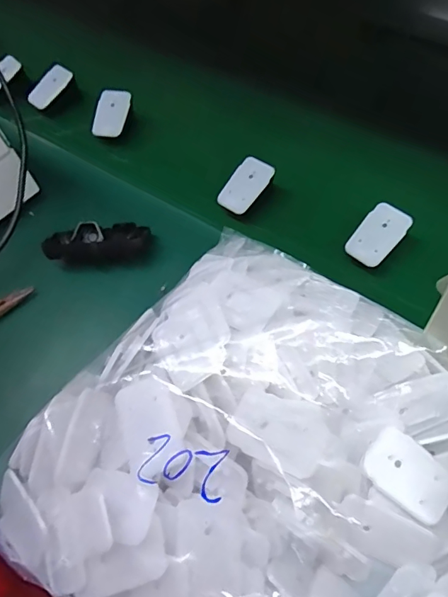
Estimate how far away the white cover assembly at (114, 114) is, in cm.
60.7
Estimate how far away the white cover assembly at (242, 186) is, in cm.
52.8
